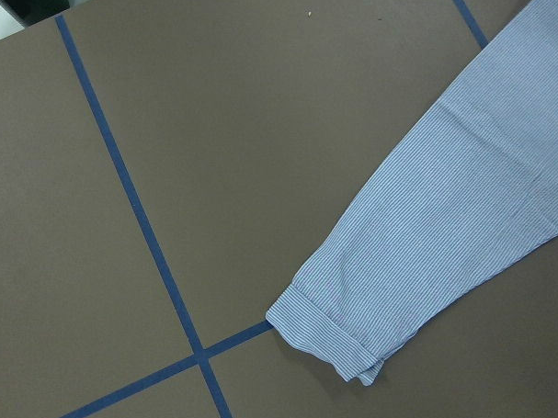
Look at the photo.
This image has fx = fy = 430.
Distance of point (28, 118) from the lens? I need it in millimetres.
Approximately 447mm.

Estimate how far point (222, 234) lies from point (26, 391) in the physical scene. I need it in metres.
Approximately 0.240m.

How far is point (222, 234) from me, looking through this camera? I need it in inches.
Approximately 16.8in.

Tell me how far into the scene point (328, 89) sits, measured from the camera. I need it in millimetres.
Approximately 447mm.

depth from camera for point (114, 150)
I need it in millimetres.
Approximately 440mm.

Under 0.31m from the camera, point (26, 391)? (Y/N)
N.

